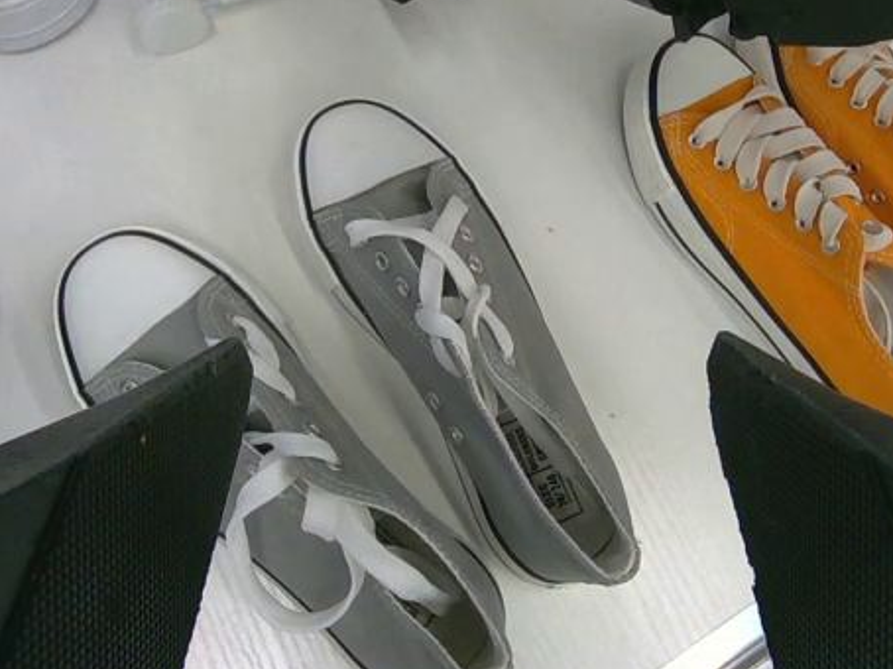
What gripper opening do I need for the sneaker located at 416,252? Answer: 0.067 m.
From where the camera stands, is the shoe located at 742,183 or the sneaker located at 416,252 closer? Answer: The sneaker.
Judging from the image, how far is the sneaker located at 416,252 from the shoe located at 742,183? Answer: 0.172 m.
